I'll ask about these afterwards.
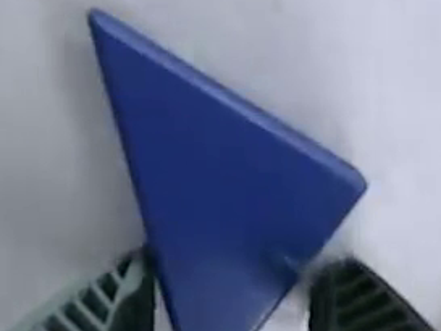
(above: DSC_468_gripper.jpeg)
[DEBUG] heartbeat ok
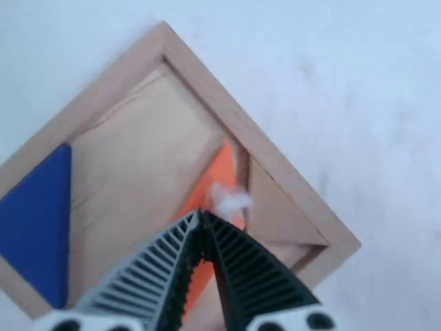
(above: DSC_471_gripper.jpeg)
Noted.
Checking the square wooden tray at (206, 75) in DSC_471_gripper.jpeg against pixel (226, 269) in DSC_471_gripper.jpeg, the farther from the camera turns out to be the square wooden tray at (206, 75) in DSC_471_gripper.jpeg.
